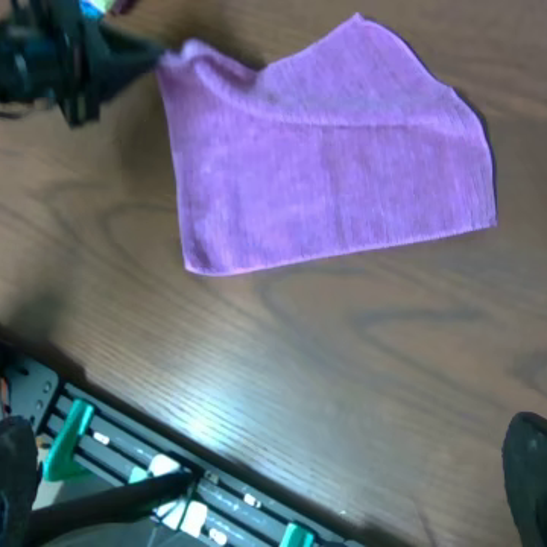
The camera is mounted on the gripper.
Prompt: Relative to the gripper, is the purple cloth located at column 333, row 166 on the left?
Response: no

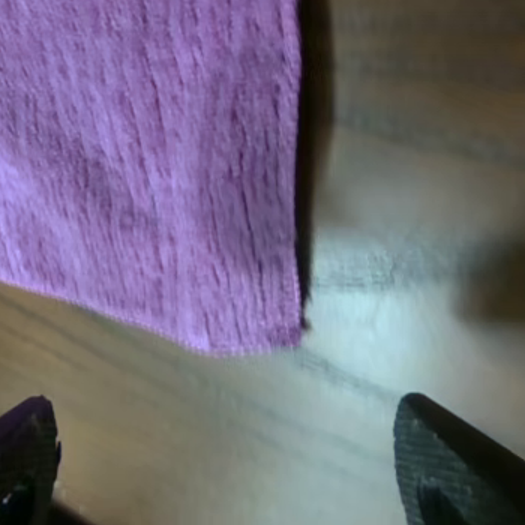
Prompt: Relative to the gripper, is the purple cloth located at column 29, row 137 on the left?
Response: yes

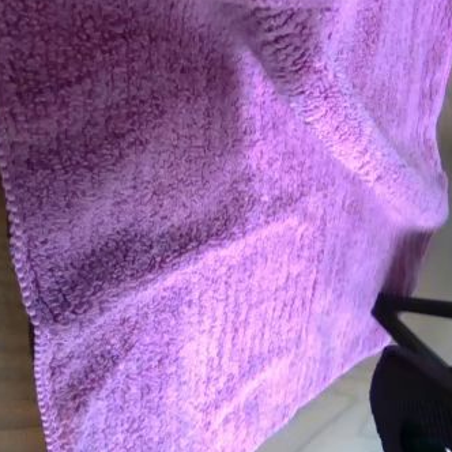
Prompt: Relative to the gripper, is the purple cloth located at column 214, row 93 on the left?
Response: no

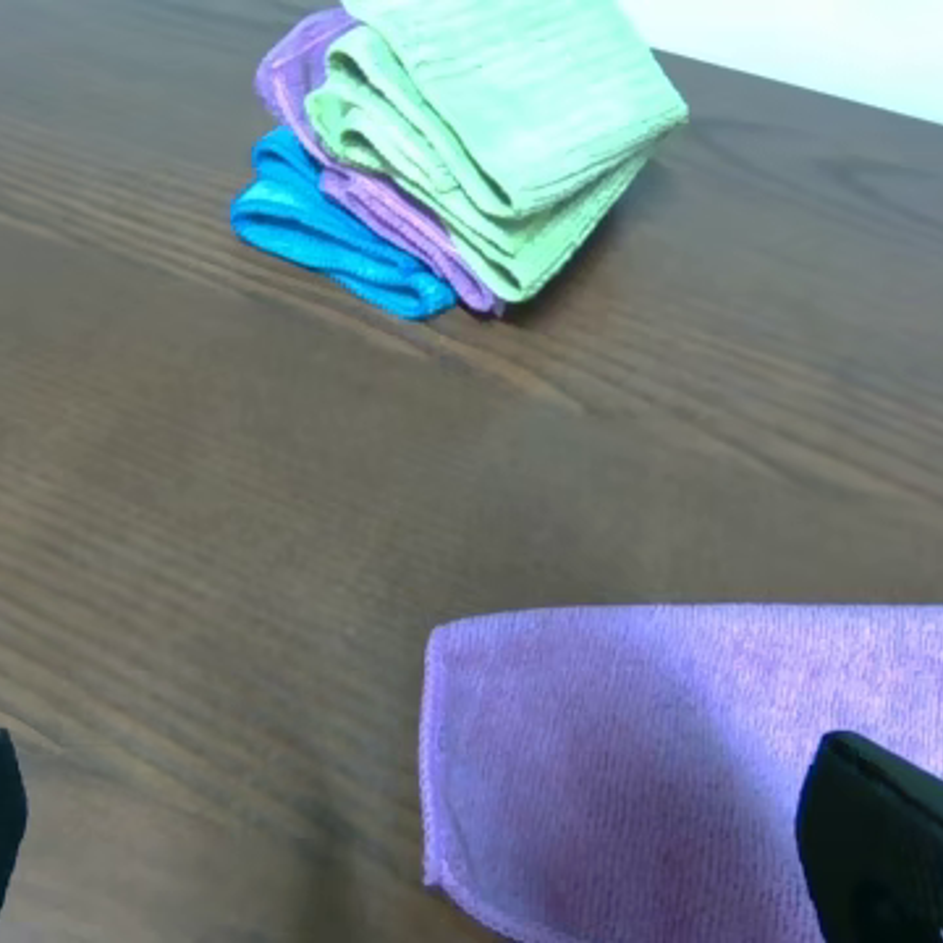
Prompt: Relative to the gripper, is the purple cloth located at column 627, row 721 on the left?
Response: no

